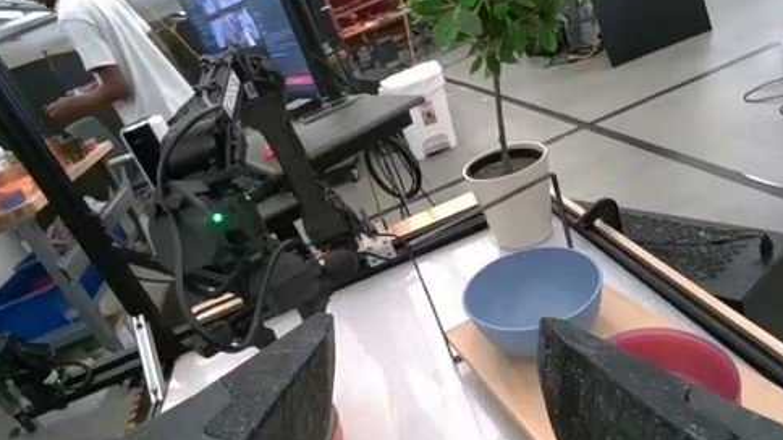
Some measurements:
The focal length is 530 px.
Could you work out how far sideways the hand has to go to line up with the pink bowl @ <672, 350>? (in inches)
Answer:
9.4 inches right to line up with the pink bowl @ <672, 350>.
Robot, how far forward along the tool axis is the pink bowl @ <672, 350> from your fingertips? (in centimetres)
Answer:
I'd say 30.2 centimetres.
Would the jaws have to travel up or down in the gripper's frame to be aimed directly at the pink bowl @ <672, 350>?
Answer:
For pointing at the pink bowl @ <672, 350>, the required vertical shift in the gripper's frame is down.
